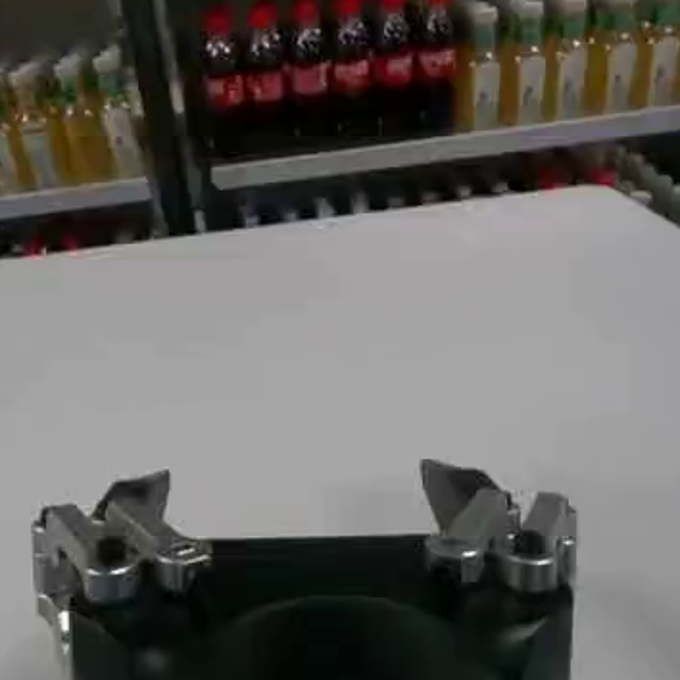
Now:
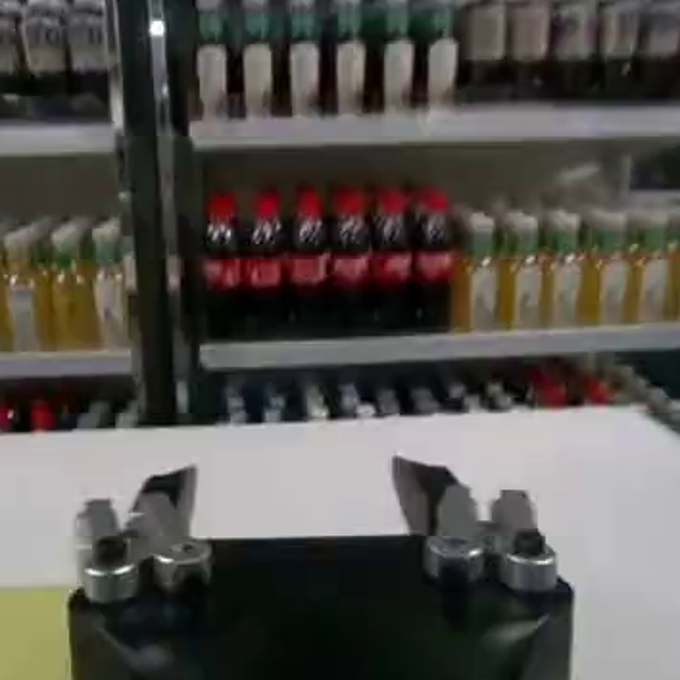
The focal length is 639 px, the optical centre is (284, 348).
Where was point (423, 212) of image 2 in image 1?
[424, 6]
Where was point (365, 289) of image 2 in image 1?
[368, 94]
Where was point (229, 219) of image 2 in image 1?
[227, 34]
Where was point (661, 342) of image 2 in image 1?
[669, 125]
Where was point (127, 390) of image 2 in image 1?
[148, 220]
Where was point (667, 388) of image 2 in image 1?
[674, 174]
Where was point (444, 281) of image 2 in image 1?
[446, 79]
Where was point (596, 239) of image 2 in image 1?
[606, 18]
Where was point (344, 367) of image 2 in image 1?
[352, 176]
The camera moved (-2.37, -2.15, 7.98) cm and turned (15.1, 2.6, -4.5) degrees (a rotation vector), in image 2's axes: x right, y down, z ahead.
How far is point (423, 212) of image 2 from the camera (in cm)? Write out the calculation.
In image 1: (424, 6)
Lens distortion: small
Without the rotation = (424, 6) rotated by (-15.1, -2.6, 4.5) degrees = (400, 211)
Parallax in x = 400 - 423 = -23 px
Pixels from centre = 400 - 284 = 116 px
Depth = (focal length * move right - pixels from centre * move ahead) / parallax = (639 * (-2.37) - 116 * 7.98) / (-23) = (-1514.43 - 925.68) / (-23) = -2440.11 / (-23) = 106.1 cm
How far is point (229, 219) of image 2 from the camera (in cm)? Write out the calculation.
In image 1: (227, 34)
Lens distortion: small
Without the rotation = (227, 34) rotated by (-15.1, -2.6, 4.5) degrees = (220, 218)
Parallax in x = 220 - 229 = -9 px, too small to triangulate
Depth: about 104.8 cm
